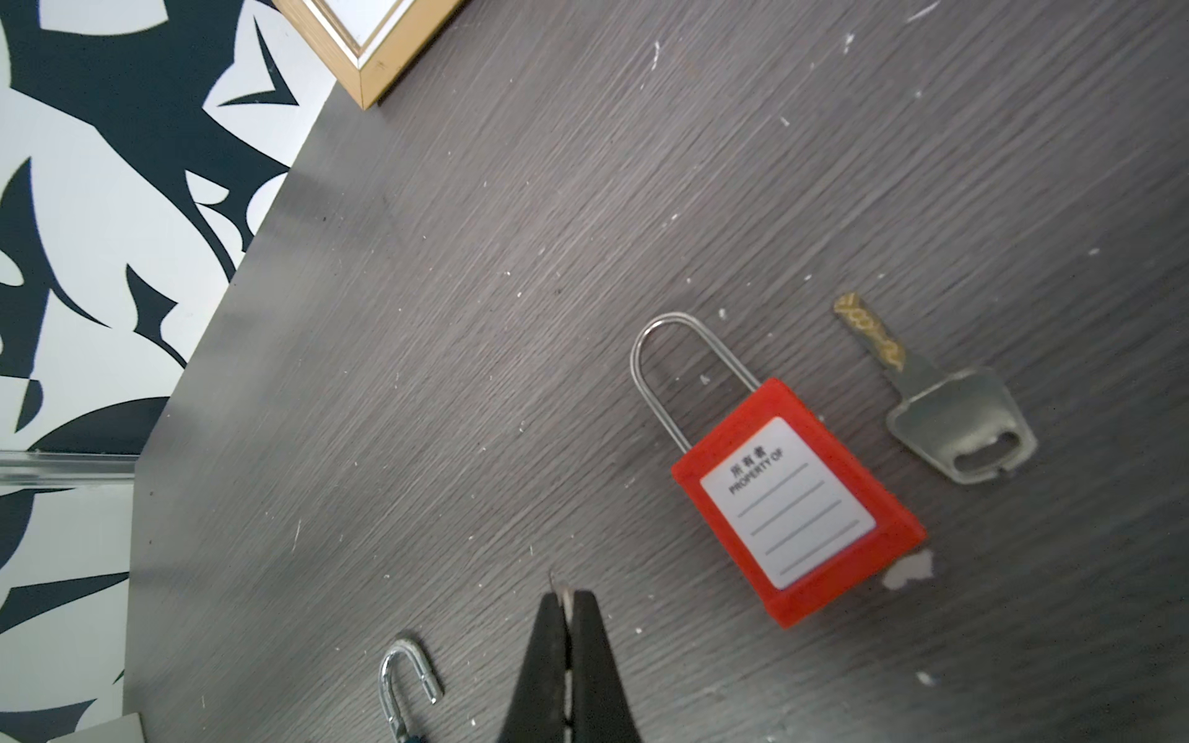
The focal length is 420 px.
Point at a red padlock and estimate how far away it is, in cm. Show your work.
Pixel: (811, 527)
Opposite edges: (690, 498), (812, 413)
Size in pixels = √((812 - 690)² + (498 - 413)²) = 149 px
True size ≈ 3.8 cm
Distance = focal length × true size / size in pixels = 420 × 3.8 / 149 = 10.7 cm
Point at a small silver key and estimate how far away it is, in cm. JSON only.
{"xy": [960, 421], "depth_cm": 10.1}
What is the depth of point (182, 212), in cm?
44.6
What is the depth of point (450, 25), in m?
0.277
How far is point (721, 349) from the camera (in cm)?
12.9
